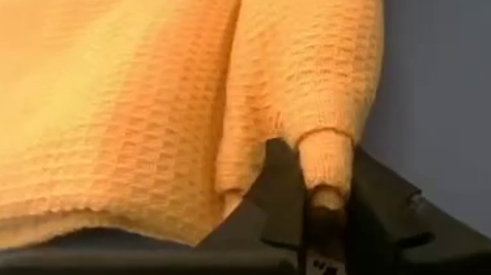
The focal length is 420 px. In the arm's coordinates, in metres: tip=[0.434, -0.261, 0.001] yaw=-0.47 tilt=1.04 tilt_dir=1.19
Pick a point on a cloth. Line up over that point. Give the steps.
Cloth: at (79, 90)
Going straight down, the gripper lands at: (314, 169)
Gap right in the picture ≈ -0.070 m
Gap up in the picture ≈ 0.028 m
Picture right, in the arm's axes = (cos(yaw), sin(yaw)) = (cos(-0.47), sin(-0.47)) = (0.892, -0.453)
Picture up, in the arm's axes = (-sin(yaw), cos(yaw)) = (0.453, 0.892)
Move = gap right × picture right + gap up × picture up = -0.070 × (0.892, -0.453) + 0.028 × (0.453, 0.892) = (-0.050, 0.057) m
Target = tip + move = (0.434, -0.261) + (-0.050, 0.057) = (0.384, -0.204) m
Length of the move = √((-0.050)² + 0.057²) = 0.076 m
Lined up to begin with (within 0.02 m)? 0.076 ≥ 0.02, so no
